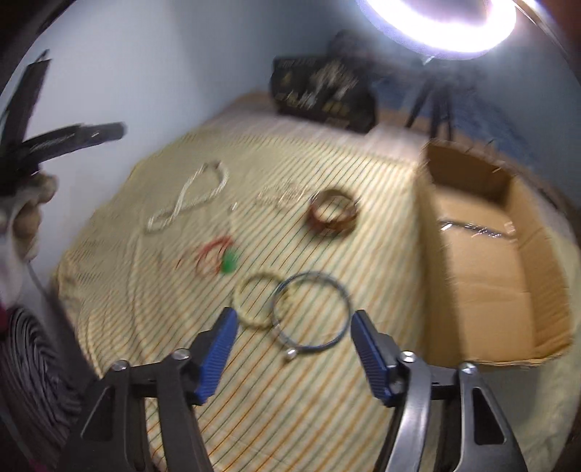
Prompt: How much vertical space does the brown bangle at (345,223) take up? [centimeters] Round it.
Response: 2

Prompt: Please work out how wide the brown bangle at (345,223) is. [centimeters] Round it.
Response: 5

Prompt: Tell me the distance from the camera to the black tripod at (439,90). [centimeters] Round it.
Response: 23

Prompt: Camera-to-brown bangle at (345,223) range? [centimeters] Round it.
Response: 22

